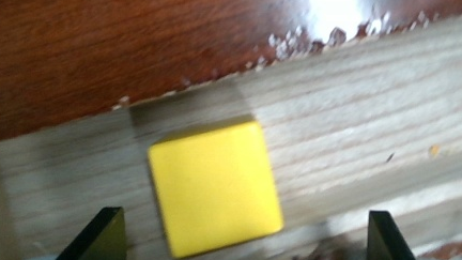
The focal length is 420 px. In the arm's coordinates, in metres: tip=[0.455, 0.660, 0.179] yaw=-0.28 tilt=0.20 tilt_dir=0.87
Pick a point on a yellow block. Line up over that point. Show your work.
Yellow block: pixel (213, 186)
Spot straight below the gripper: (249, 209)
Error right in the image ~ -0.015 m
Error up in the image ~ 0.010 m
Image right, in the arm's axes = (cos(yaw), sin(yaw)) = (cos(-0.28), sin(-0.28)) = (0.961, -0.276)
Image up, in the arm's axes = (-sin(yaw), cos(yaw)) = (0.276, 0.961)
Move = error right * image right + error up * image up = -0.015 * (0.961, -0.276) + 0.010 * (0.276, 0.961) = (-0.012, 0.014) m
Goal = tip + move = (0.455, 0.660) + (-0.012, 0.014) = (0.443, 0.674) m
Distance to move = sqrt((-0.012)**2 + 0.014**2) = 0.018 m
Lined up before the move (within 0.02 m)? 0.018 < 0.02, so yes
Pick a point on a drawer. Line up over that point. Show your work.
Drawer: pixel (414, 101)
Spot straight below the gripper: (249, 209)
Error right in the image ~ 0.097 m
Error up in the image ~ 0.045 m
Image right, in the arm's axes = (cos(yaw), sin(yaw)) = (cos(-0.28), sin(-0.28)) = (0.961, -0.276)
Image up, in the arm's axes = (-sin(yaw), cos(yaw)) = (0.276, 0.961)
Move = error right * image right + error up * image up = 0.097 * (0.961, -0.276) + 0.045 * (0.276, 0.961) = (0.106, 0.016) m
Goal = tip + move = (0.455, 0.660) + (0.106, 0.016) = (0.561, 0.676) m
Distance to move = sqrt(0.106**2 + 0.016**2) = 0.107 m
Lined up before the move (within 0.02 m)? 0.107 >= 0.02, so no
